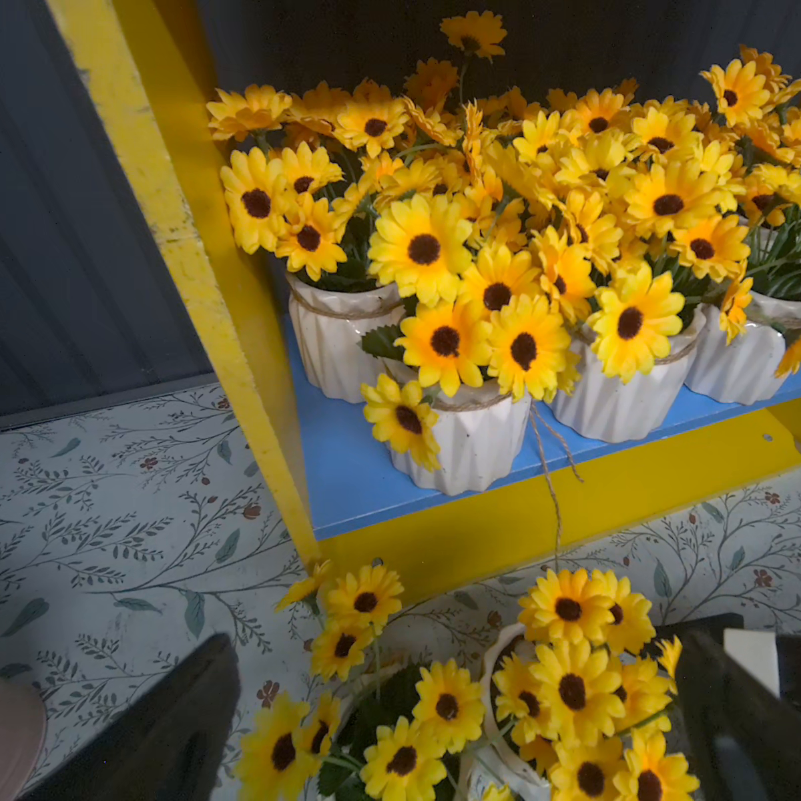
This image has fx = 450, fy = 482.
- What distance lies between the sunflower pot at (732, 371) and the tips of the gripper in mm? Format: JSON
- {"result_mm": 292}
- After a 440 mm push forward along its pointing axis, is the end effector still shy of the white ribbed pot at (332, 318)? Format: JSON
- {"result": false}
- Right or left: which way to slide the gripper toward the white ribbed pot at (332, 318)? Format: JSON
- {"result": "left"}
